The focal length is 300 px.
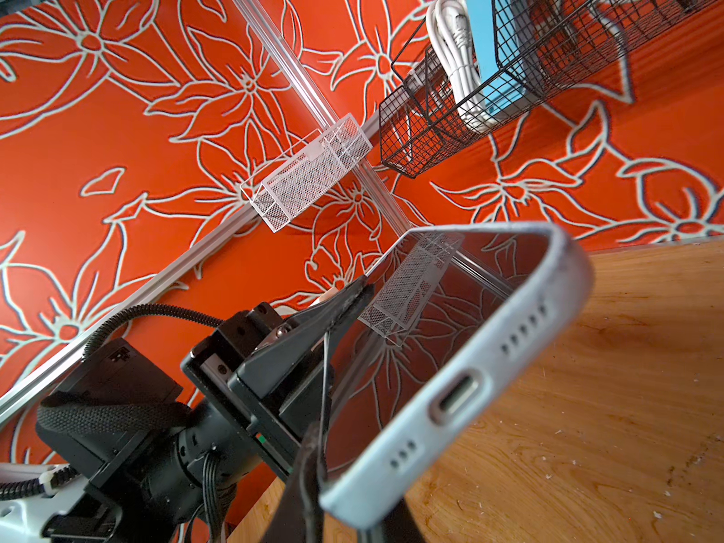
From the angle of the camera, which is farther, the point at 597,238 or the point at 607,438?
the point at 597,238

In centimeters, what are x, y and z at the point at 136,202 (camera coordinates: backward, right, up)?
(-57.1, -44.9, 12.9)

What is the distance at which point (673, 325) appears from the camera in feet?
1.176

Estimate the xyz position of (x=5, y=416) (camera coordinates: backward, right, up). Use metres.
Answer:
(-0.450, -0.567, -0.217)

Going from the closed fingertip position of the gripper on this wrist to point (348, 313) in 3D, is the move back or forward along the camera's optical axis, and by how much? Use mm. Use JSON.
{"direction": "forward", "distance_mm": 65}

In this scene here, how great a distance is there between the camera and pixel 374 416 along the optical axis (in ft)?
0.244

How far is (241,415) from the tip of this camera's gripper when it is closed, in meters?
0.099

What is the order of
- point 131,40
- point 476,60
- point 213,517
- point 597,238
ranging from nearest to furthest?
point 213,517, point 476,60, point 597,238, point 131,40

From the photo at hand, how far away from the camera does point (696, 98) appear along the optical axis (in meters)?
0.366

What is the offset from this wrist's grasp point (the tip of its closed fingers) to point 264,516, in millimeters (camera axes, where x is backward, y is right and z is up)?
(-444, -167, -358)

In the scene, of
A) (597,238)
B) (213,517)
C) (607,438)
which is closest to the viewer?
(213,517)

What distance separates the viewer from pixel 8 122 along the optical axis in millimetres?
488

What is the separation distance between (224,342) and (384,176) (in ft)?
2.259

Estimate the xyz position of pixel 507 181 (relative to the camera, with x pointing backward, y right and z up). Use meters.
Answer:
(-0.578, 0.267, 0.157)

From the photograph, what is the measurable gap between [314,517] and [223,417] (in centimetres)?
12.7

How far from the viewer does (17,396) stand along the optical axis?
463 millimetres

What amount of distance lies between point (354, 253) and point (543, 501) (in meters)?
0.580

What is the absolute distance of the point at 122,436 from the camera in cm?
18.1

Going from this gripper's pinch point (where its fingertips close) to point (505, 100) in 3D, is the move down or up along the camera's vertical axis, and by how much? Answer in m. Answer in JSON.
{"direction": "up", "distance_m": 0.224}

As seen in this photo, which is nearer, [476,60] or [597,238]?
[476,60]

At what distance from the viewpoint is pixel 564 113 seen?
1.486 ft

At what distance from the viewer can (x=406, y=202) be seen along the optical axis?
2.633 feet

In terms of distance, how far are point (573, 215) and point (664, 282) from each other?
169mm

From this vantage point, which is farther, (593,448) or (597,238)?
(597,238)

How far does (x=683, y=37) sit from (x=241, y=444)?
55.2 cm

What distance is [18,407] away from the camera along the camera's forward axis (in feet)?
1.511

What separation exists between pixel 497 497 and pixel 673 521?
13.4 cm
